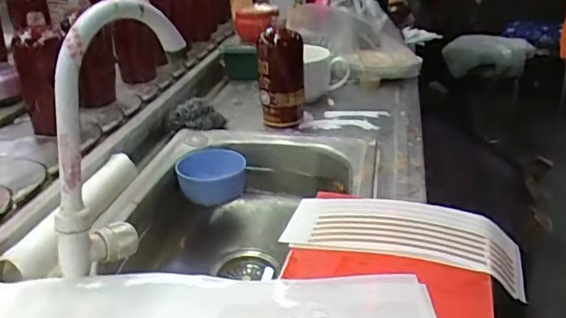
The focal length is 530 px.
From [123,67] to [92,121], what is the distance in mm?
222

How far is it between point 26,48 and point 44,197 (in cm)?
28.2

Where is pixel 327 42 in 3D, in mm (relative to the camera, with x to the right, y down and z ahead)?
(98, -258, 1173)

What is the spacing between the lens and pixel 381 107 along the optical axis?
1.039 meters

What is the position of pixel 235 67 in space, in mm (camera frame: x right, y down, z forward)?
(-110, -212, 1230)

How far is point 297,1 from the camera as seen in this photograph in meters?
1.439

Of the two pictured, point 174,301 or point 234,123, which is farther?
point 234,123

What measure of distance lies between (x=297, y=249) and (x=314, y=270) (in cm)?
4.0

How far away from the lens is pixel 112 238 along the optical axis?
561 mm

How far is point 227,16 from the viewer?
4.586 ft

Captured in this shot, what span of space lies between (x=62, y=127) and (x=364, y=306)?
13.33 inches

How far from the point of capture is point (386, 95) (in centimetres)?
110.0

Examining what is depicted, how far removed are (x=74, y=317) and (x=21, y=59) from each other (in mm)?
468

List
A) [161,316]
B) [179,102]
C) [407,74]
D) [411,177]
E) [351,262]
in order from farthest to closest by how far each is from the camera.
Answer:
[407,74] → [179,102] → [411,177] → [351,262] → [161,316]

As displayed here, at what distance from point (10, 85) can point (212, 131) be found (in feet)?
1.167

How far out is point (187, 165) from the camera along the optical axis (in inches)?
35.66

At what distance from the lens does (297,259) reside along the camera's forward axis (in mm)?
585

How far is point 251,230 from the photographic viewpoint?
32.03 inches

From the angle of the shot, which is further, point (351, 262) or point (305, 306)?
point (351, 262)

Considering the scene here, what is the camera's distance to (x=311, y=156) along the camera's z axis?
0.888 metres

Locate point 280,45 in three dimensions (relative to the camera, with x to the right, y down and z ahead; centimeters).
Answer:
(-0.4, -19.0, 88.7)

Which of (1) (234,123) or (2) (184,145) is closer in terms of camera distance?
(2) (184,145)

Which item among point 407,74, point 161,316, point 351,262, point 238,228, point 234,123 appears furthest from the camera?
point 407,74
